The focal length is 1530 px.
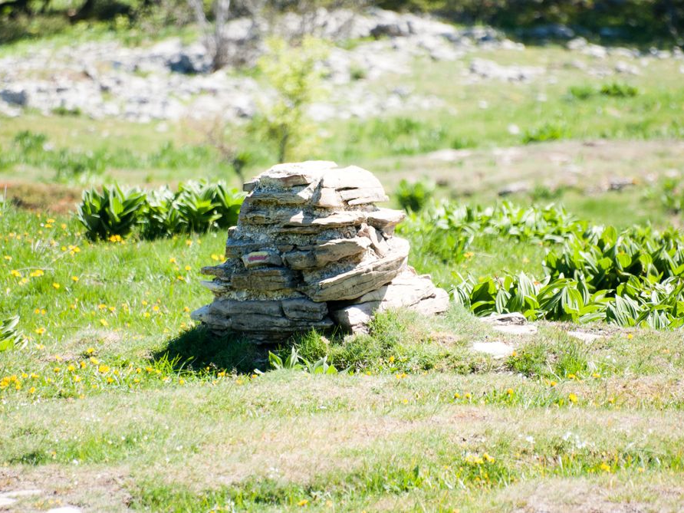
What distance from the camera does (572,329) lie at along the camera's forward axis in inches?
561

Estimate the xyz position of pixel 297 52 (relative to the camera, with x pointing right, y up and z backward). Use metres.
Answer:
(-1.05, 4.77, -35.74)

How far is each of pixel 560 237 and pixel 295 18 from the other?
39.0 meters

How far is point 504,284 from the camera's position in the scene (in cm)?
1617

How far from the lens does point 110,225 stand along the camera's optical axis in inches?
787

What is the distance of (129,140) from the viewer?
37.7 meters

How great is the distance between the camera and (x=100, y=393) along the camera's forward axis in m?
12.2

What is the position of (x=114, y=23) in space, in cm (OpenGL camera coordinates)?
(-974, 999, -6548)

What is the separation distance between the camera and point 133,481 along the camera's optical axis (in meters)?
8.84

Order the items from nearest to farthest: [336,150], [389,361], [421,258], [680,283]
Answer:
[389,361] < [680,283] < [421,258] < [336,150]

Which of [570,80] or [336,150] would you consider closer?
[336,150]

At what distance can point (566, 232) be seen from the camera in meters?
22.4

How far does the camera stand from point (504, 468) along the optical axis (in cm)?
932

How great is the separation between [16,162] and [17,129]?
268 inches

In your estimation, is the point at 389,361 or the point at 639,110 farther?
the point at 639,110

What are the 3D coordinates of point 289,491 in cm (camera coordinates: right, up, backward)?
(-30, -135, -878)

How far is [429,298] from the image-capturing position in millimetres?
14703

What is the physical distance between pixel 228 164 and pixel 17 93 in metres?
10.6

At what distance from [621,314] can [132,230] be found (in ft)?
25.3

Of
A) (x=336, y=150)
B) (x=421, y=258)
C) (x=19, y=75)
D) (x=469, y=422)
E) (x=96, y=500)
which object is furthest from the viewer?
(x=19, y=75)

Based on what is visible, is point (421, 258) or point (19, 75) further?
point (19, 75)

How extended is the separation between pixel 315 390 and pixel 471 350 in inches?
80.0

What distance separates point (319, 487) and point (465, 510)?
105cm
